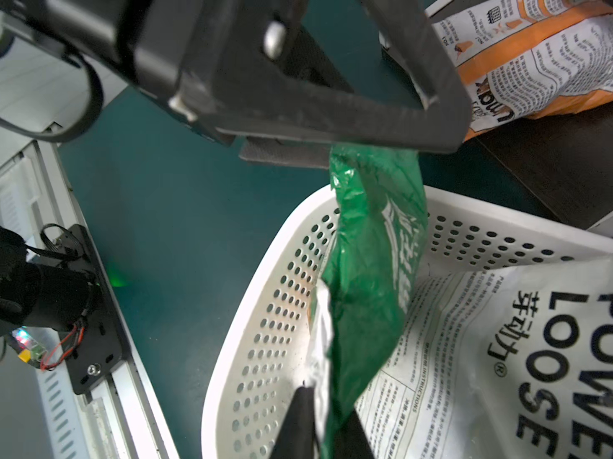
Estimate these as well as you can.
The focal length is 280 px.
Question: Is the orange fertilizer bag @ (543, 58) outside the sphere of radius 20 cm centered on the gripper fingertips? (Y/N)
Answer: Y.

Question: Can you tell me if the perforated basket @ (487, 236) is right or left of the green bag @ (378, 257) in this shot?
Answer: right

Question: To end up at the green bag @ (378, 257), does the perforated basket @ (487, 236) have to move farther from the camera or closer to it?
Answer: closer

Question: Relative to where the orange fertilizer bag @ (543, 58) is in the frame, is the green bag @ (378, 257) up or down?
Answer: down

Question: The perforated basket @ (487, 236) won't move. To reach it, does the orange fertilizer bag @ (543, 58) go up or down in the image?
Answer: down

